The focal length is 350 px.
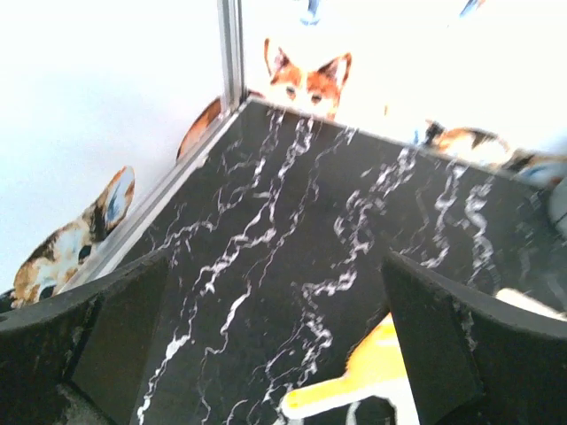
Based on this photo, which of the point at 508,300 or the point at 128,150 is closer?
the point at 508,300

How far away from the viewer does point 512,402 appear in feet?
0.225

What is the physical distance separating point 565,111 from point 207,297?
20.20 inches

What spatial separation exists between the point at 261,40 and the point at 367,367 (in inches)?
19.48

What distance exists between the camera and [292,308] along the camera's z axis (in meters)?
0.371

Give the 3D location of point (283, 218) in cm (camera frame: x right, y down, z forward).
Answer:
(0.9, 0.3, 44.4)

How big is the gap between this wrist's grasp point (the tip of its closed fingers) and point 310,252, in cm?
26.9

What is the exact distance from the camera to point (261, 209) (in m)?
0.451

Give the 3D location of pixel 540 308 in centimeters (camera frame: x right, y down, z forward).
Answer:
(28.9, 10.2, 37.5)

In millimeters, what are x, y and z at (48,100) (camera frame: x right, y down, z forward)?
(-213, -107, 319)

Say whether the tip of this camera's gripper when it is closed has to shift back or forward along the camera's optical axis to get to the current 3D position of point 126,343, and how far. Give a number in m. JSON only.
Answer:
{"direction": "back", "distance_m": 0.040}

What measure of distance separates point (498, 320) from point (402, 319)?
0.054 m

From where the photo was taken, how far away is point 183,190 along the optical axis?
46.6 cm

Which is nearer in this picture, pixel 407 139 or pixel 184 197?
pixel 184 197

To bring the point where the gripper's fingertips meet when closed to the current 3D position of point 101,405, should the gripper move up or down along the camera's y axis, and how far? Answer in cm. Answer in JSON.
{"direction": "down", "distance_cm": 3.4}

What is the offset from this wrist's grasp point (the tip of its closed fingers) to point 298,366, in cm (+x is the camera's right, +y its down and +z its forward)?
(2.1, 12.7, 18.6)

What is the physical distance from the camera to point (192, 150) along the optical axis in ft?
1.827

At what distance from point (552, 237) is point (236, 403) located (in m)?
0.432

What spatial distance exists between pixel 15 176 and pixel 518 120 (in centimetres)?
61.2

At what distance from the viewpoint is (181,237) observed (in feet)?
1.380

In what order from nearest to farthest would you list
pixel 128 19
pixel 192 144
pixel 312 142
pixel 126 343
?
1. pixel 126 343
2. pixel 128 19
3. pixel 312 142
4. pixel 192 144

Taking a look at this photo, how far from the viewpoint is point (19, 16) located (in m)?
0.272

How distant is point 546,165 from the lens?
0.511 metres

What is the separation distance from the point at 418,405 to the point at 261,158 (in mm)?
429

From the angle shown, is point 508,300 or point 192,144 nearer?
point 508,300

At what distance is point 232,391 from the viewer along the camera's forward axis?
319mm

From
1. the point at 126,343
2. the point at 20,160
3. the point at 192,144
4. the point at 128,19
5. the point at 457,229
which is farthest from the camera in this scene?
the point at 192,144
